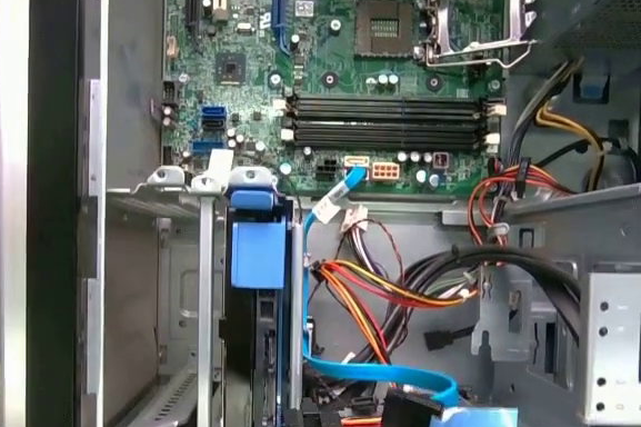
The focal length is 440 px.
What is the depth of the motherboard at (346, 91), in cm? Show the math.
True size: about 24.2 cm
Edges: (163, 91), (502, 91)
Apparent size = 502 - 163 = 339 px
Depth = focal length * true size / apparent size = 440 * 24.2 / 339 = 31.4 cm
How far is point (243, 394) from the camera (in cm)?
18.3
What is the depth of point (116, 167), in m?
0.247
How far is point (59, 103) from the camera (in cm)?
16.1
